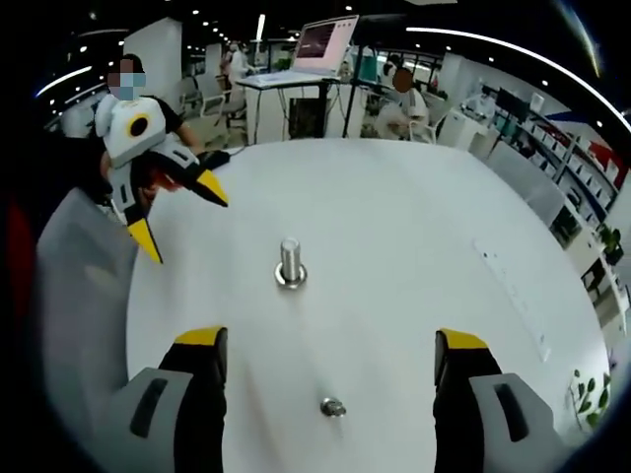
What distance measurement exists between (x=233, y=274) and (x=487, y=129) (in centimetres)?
409.8

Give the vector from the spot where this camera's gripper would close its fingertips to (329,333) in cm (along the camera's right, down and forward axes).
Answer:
(0.3, 3.7, 8.3)

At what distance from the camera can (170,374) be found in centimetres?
5.4

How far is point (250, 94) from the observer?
4.987 feet

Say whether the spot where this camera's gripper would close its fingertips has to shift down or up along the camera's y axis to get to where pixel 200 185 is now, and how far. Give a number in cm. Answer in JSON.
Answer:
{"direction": "up", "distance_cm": 12.3}

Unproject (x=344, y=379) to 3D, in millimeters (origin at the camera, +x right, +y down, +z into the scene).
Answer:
(21, 139, 175)

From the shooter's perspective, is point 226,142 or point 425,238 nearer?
point 425,238

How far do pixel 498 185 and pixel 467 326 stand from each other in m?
0.681

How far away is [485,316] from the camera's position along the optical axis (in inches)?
9.01

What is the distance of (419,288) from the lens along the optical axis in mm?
257

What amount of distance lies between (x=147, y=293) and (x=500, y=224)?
28.72 inches

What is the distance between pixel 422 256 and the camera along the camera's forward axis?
294mm

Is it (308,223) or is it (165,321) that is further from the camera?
(308,223)

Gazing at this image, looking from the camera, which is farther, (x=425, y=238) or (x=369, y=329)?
(x=425, y=238)

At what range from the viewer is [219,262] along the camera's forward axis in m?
0.250

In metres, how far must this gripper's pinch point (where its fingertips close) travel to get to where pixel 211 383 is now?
0.081

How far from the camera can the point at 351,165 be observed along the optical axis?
45.6 centimetres

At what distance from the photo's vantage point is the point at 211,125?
2106 mm

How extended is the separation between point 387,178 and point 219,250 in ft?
1.206

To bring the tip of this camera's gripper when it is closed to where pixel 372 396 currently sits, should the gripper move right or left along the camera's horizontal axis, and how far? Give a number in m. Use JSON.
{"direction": "right", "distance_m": 0.045}

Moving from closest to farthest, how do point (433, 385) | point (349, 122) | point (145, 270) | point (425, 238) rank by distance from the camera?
1. point (433, 385)
2. point (145, 270)
3. point (425, 238)
4. point (349, 122)

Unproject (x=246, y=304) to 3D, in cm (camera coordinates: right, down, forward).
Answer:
(-8.7, 7.2, 21.9)

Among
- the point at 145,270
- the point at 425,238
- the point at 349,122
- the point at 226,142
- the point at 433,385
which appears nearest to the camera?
the point at 433,385

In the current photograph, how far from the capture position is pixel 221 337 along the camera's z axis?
0.087 m

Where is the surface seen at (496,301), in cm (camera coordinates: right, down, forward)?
(28.5, 9.9, 24.7)

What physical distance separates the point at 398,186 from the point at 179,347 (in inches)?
17.71

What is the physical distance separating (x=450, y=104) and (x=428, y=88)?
632mm
